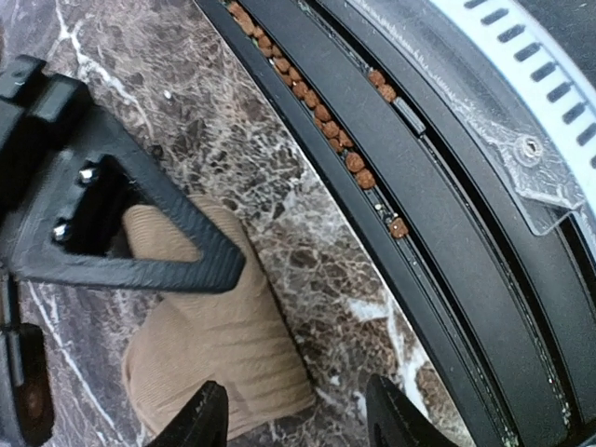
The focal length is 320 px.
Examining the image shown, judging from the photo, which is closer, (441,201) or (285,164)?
(441,201)

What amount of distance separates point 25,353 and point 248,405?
0.092 meters

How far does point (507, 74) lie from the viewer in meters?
0.100

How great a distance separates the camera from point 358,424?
0.378 ft

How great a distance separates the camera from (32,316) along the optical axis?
7.56 inches

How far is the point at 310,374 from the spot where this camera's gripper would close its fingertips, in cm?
3.2

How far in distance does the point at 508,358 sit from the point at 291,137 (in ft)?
0.421

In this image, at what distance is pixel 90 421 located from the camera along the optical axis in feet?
0.549

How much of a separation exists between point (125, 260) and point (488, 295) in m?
0.131

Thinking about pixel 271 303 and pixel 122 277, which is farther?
pixel 271 303

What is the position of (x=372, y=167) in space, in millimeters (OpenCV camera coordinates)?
(32, -22, 120)

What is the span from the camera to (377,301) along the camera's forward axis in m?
0.117

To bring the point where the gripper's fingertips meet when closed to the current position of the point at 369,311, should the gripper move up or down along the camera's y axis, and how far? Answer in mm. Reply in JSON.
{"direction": "up", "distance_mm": 21}

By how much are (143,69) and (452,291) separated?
19.7 centimetres

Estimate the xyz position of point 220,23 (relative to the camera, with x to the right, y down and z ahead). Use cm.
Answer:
(-3.8, -10.9, 14.7)

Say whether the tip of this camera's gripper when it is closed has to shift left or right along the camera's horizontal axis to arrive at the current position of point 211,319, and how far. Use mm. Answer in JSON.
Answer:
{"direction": "left", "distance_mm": 30}

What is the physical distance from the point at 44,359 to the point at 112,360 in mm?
62

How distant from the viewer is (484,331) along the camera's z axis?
0.336ft

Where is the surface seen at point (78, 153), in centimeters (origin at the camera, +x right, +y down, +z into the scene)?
(-7.3, -2.5, 9.1)

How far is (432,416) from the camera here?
0.106m

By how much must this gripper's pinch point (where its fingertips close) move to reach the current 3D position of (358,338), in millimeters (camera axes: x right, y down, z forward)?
(24, -10, 26)

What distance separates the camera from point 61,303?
0.177 metres

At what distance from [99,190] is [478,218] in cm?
14.1

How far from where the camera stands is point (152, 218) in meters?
0.107
